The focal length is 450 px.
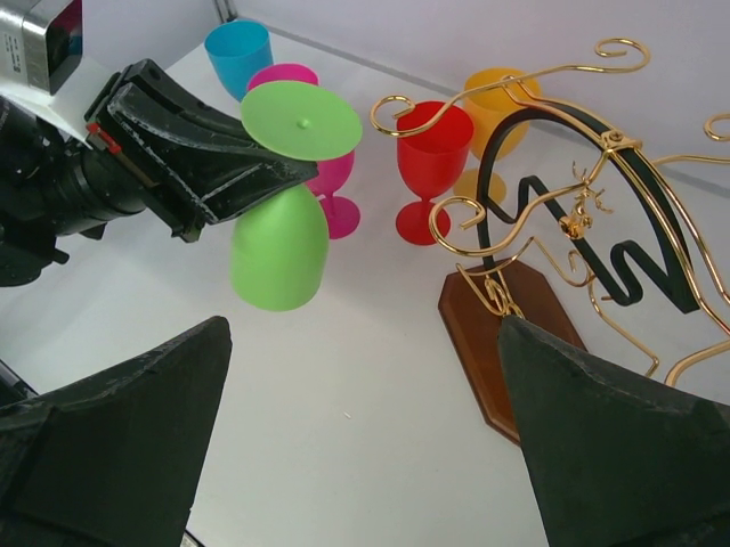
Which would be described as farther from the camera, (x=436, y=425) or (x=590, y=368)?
(x=436, y=425)

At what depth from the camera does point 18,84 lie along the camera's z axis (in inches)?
8.91

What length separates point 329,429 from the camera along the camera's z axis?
47.5cm

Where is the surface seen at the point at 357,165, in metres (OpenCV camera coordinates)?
(-0.017, -0.162, 0.672)

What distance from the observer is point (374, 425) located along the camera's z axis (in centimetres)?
47.5

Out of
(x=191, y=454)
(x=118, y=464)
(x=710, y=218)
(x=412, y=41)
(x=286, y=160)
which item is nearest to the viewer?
(x=118, y=464)

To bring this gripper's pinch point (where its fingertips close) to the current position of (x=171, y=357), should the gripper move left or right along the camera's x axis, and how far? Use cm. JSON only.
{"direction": "left", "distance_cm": 4.5}

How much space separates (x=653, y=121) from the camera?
62.2 cm

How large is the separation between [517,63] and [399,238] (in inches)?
13.22

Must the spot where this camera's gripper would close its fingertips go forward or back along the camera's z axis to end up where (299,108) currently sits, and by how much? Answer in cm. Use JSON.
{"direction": "forward", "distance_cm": 13.2}

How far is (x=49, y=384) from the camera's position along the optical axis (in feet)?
1.69

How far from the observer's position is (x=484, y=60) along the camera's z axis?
69.9 cm

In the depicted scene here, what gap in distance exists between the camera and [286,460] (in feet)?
1.51

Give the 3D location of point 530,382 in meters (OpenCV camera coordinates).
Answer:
(0.044, 0.030, 0.120)

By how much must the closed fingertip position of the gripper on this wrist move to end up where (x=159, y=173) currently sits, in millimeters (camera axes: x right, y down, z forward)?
(-127, -78, 123)

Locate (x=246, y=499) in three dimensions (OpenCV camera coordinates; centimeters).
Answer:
(-12.2, 22.7, 44.3)

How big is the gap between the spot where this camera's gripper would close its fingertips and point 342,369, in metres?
0.37

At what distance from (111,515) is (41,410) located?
23 millimetres

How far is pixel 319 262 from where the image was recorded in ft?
1.17

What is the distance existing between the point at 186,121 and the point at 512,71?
0.40 m

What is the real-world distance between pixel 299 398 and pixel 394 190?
318 millimetres

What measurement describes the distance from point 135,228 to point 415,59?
1.753 ft

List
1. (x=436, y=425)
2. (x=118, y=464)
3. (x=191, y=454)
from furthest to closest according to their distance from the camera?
(x=436, y=425) → (x=191, y=454) → (x=118, y=464)

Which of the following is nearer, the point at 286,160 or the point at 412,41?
the point at 286,160

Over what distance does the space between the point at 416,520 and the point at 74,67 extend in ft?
1.48

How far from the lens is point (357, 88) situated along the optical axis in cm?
77.0

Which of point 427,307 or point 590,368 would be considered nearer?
point 590,368
